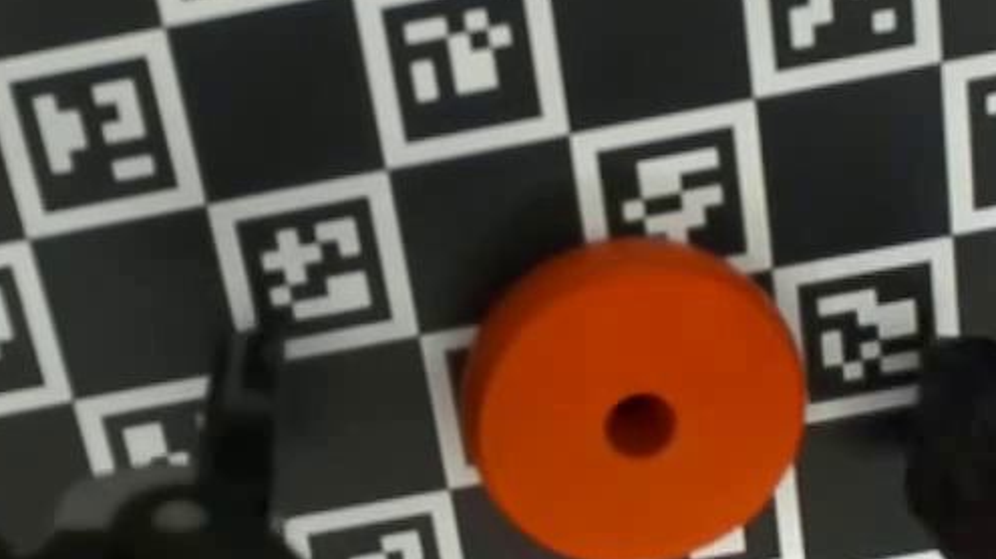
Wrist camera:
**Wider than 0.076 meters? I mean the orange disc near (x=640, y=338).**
No

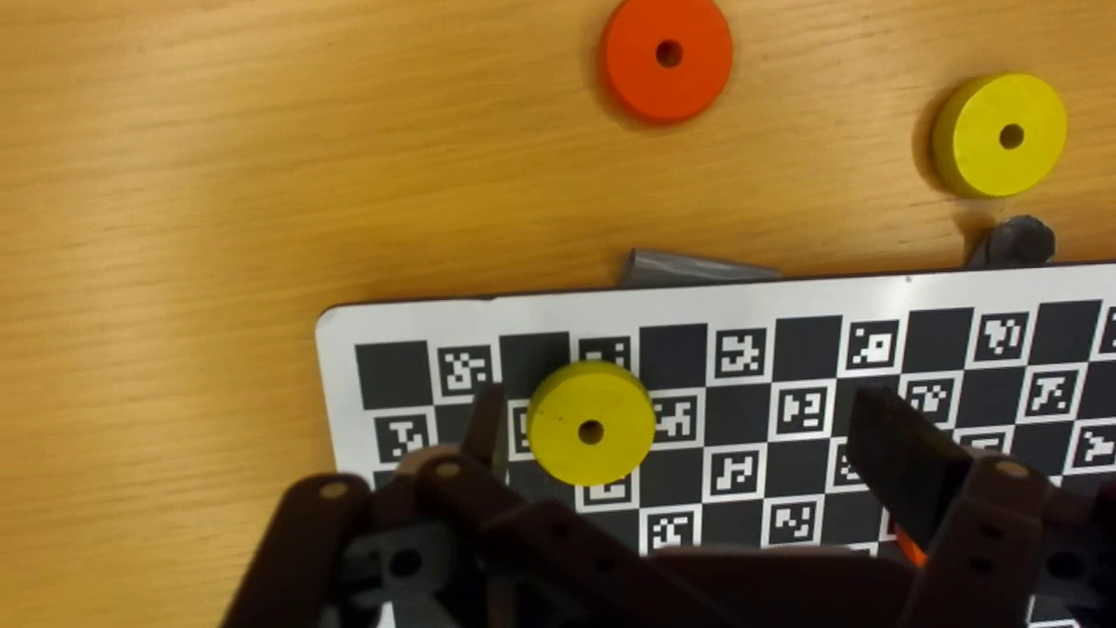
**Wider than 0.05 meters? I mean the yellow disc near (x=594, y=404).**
No

